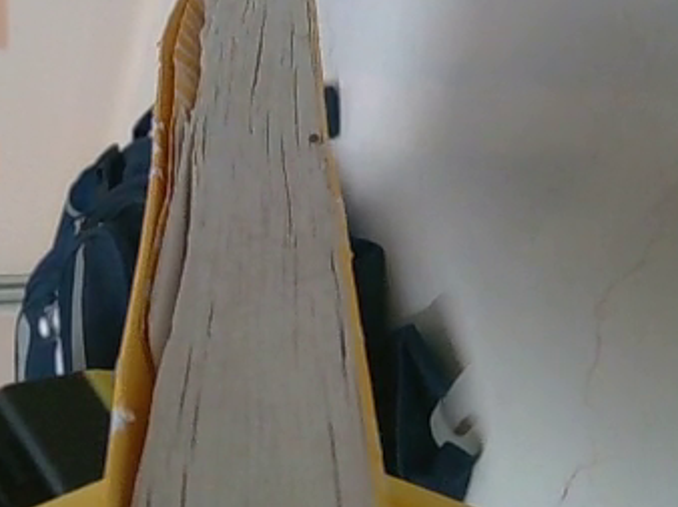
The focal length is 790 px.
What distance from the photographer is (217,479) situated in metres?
0.062

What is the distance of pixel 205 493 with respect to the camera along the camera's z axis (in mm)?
61

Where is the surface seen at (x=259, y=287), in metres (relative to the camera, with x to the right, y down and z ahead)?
(-0.008, 0.003, 0.077)

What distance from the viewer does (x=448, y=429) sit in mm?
304

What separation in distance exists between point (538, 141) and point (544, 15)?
39mm

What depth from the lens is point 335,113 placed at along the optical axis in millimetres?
371

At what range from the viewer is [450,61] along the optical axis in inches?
11.59

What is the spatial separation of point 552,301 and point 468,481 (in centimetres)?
8.1

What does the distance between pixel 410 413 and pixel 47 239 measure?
72.7 cm

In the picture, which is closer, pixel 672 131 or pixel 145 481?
pixel 145 481

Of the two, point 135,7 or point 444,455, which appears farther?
point 135,7

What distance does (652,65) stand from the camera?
0.716ft

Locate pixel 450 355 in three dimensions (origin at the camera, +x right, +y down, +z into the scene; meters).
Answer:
(0.041, 0.038, 0.302)

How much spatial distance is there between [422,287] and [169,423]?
255mm

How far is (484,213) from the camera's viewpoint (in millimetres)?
281

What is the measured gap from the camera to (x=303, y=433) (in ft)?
0.216

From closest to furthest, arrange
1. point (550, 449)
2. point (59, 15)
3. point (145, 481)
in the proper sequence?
point (145, 481) < point (550, 449) < point (59, 15)
